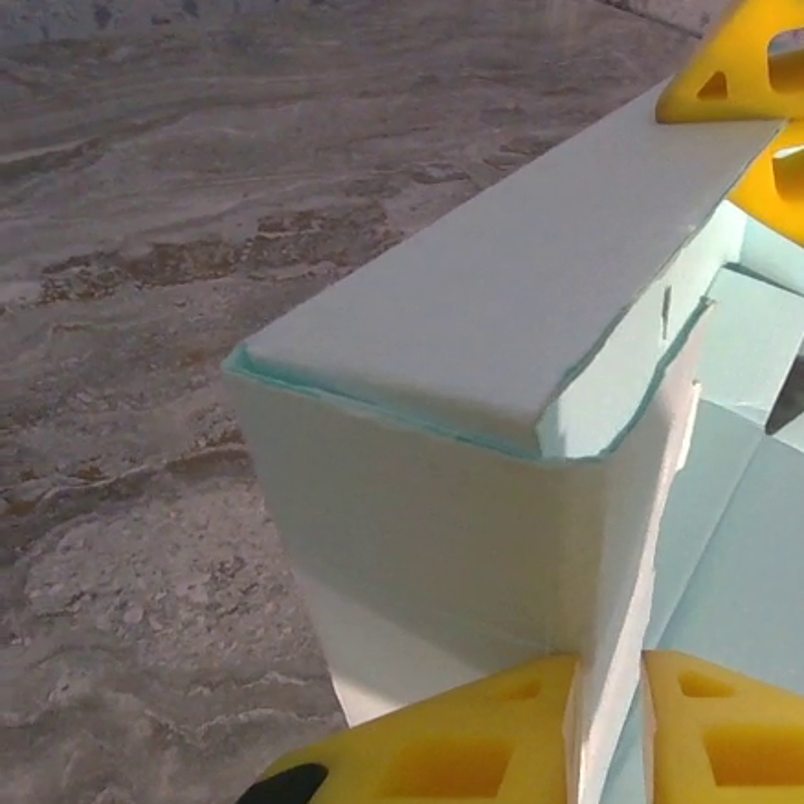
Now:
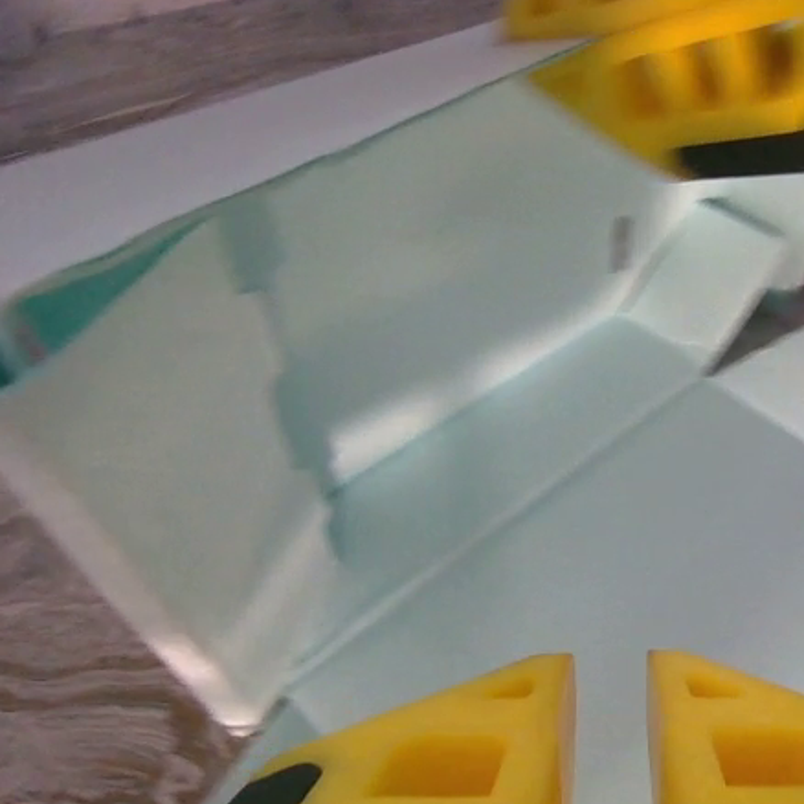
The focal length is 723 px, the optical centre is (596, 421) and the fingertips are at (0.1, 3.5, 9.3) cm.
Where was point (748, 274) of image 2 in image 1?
[785, 334]
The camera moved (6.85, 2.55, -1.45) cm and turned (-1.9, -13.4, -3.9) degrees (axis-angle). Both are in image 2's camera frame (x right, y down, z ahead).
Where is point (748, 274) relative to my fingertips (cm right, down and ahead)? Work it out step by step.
In image 1: (785, 334)
Lens distortion: small
With the camera's turn undone = (785, 334) rotated by (1.9, 13.4, 3.9) degrees = (990, 320)
Parallax in x = 990 - 748 = 242 px
Pixels from centre = 990 - 596 = 394 px
Depth = (focal length · move right - pixels from centre · move ahead) / parallax = (723 · 6.85 - 394 · (-1.45)) / 242 = (4952.55 - (-571.3)) / 242 = 5523.85 / 242 = 22.8 cm
Right of the camera = (x - centre x) · depth / focal length = (748 - 596) · 22.8 / 723 = 4.8 cm
Down from the camera = (y - centre y) · depth / focal length = (274 - 421) · 22.8 / 723 = -4.6 cm
Offset = (right, down, depth) - fingertips = (4.8, -4.6, 22.8) - (0.1, 3.5, 9.3) = (4.7, -8.1, 13.5) cm
Would closing now pinch that exact spot? no
